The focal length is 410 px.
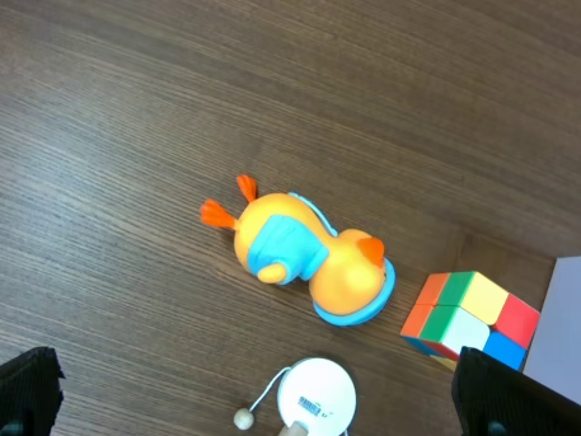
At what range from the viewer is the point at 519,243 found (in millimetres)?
322

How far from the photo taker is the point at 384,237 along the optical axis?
29.8cm

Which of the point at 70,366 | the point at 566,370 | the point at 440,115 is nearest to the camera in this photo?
the point at 70,366

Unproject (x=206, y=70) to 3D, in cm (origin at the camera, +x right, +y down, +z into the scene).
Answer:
(-6.0, -10.6, 29.2)

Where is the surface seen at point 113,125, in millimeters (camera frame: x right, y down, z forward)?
(-119, -63, 270)

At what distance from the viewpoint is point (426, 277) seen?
0.299 metres

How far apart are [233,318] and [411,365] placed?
125mm

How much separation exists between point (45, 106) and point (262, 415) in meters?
0.246

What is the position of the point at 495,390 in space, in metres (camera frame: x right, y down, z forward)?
(0.039, 0.033, 0.082)

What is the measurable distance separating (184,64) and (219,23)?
0.043 m

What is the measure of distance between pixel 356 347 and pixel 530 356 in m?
0.128

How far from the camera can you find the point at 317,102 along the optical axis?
30.7cm

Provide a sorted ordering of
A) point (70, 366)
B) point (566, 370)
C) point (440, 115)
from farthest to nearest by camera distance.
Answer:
1. point (440, 115)
2. point (566, 370)
3. point (70, 366)

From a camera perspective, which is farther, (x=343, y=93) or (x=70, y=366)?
(x=343, y=93)

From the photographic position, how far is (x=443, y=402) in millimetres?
285

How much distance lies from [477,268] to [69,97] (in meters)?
0.311

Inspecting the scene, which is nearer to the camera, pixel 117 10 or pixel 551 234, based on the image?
pixel 117 10

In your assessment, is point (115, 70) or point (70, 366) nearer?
point (70, 366)

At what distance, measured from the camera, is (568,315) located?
0.952 ft

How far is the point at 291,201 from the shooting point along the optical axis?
0.794ft

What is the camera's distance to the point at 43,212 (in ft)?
0.817

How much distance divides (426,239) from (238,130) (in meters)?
0.156

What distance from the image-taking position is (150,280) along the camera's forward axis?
0.256m
